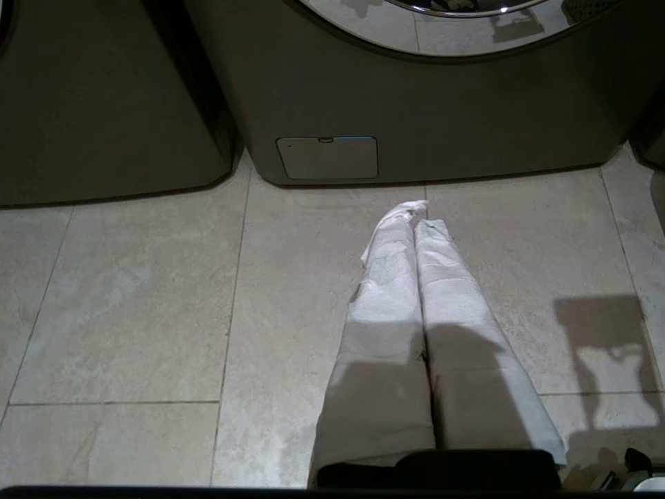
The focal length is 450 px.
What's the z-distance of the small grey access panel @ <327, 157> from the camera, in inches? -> 29.9
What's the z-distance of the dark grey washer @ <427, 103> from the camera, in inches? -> 25.3
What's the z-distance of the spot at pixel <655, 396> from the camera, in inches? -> 24.6
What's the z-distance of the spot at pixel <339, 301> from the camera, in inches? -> 29.6
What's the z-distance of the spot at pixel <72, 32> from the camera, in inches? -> 22.7
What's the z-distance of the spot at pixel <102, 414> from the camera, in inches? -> 28.1
